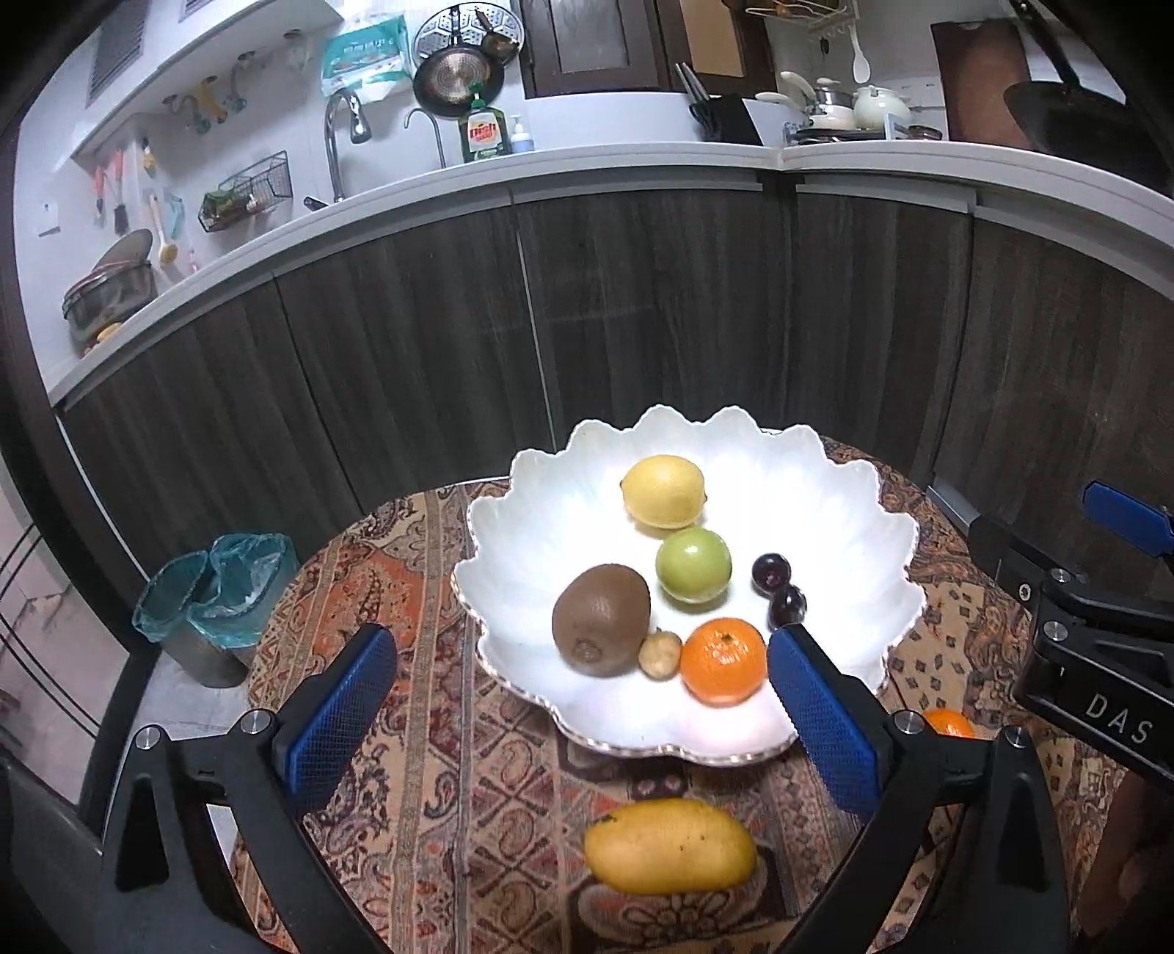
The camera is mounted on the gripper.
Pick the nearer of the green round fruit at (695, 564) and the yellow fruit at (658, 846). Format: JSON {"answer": "yellow fruit"}
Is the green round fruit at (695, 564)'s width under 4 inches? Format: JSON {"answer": true}
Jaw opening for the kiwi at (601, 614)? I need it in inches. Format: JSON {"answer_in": 2.1}
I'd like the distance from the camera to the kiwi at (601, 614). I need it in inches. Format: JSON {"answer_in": 9.0}
